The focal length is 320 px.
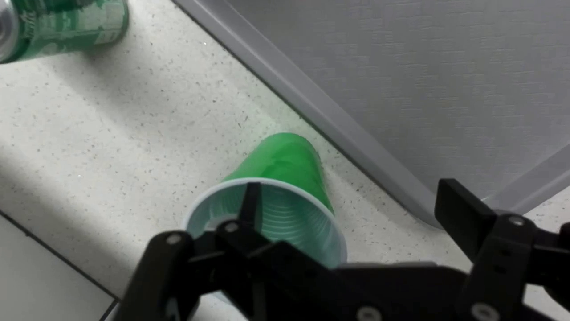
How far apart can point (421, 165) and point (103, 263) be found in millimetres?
345

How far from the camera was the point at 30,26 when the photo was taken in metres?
0.166

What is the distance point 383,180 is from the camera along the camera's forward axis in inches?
10.34

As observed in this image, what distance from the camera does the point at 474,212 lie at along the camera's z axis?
128mm

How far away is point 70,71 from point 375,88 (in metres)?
0.252

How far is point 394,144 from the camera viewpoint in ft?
0.871

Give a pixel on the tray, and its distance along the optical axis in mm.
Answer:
(401, 88), 246 mm

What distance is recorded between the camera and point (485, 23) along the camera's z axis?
0.222m

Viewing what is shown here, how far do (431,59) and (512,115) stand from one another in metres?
0.077

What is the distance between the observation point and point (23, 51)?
17.1 centimetres

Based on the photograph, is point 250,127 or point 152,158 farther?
point 152,158

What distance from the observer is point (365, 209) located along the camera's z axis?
29.6cm

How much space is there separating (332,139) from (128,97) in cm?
17.7

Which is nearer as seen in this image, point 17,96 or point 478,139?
point 478,139

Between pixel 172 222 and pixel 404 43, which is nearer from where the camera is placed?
pixel 404 43

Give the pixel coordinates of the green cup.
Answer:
[285, 156]

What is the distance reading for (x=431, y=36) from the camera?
0.229 m

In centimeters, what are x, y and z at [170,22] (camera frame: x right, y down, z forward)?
(-9.0, -10.3, 24.9)

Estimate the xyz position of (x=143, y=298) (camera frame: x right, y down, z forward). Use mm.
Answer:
(-36, 35, 80)
